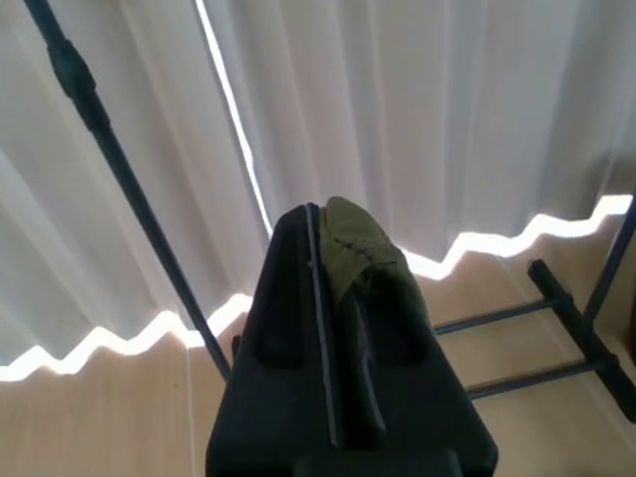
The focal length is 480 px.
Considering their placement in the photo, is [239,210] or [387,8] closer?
[387,8]

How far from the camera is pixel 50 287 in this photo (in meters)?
0.990

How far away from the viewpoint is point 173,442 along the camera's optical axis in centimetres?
100.6

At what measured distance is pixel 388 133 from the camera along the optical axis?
90.6cm

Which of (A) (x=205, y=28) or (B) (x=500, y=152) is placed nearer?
(A) (x=205, y=28)

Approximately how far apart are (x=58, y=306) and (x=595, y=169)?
121.2 cm

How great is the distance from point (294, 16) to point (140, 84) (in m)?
0.260

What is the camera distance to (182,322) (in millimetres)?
1163

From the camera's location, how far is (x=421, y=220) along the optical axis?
1.079 metres

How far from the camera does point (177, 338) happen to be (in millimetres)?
1175

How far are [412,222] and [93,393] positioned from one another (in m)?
0.845

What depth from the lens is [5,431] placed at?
3.518 ft

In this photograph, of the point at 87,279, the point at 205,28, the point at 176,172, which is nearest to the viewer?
the point at 205,28

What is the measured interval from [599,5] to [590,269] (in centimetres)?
57.7

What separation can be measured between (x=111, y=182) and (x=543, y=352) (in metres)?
0.930

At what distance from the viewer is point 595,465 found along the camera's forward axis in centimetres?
88.1

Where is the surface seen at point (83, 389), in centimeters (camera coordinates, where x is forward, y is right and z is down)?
(111.5, -56.7, 36.3)

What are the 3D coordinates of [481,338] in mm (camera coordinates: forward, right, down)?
(1073, 353, 219)

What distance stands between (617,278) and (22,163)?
1218mm

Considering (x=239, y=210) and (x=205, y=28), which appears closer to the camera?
(x=205, y=28)

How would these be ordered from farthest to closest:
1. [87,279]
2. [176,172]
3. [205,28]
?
[87,279], [176,172], [205,28]

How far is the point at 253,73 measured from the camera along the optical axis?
2.531 ft

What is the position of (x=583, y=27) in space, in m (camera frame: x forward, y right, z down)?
(0.843, 0.446, -0.357)
